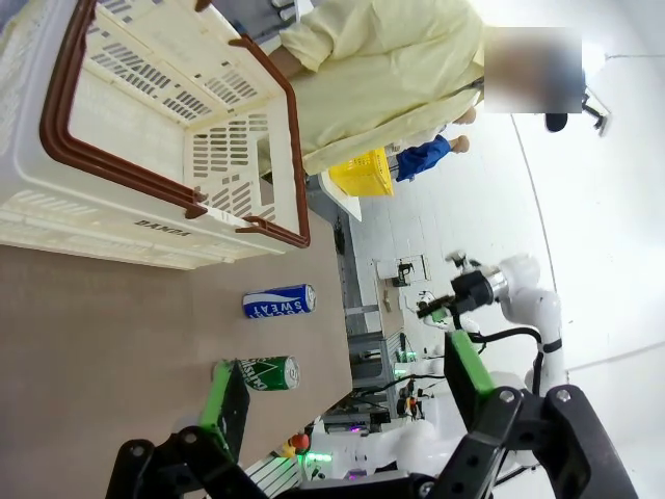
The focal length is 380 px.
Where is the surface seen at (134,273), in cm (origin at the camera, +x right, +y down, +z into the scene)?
(-25.7, 2.3, 44.2)

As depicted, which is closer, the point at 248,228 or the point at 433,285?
the point at 248,228

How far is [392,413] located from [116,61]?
2.896 m

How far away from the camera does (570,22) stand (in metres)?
3.695

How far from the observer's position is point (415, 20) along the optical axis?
0.653m

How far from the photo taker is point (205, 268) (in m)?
0.596

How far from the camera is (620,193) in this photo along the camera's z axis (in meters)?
3.548

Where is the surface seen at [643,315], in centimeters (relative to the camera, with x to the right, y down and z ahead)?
(367.1, 70.4, 331.0)

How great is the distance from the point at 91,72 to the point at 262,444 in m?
0.679

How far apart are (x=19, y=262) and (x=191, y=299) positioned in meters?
0.291

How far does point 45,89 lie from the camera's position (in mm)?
151

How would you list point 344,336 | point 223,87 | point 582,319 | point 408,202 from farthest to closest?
point 408,202
point 582,319
point 344,336
point 223,87

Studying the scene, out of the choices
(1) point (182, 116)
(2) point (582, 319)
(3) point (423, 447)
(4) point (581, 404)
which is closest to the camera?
(4) point (581, 404)

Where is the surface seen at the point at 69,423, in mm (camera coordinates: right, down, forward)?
(-275, 175, 295)

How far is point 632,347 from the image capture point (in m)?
3.325

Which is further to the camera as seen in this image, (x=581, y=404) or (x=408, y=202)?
(x=408, y=202)

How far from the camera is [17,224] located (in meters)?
0.235

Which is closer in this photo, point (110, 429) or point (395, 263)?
point (110, 429)

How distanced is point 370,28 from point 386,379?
8.140ft

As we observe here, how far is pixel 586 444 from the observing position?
0.081 meters

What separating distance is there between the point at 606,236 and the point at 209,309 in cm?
456.9

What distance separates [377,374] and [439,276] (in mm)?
1827

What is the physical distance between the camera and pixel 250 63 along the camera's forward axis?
450 millimetres
